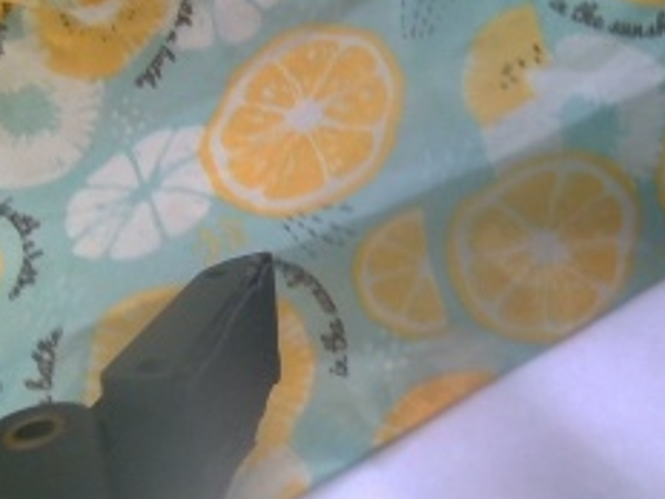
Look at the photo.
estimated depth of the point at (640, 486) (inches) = 5.0
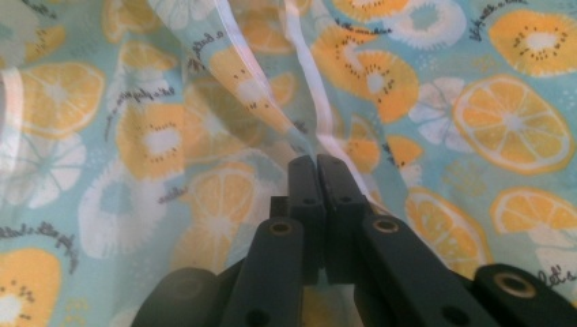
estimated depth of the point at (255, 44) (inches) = 6.6
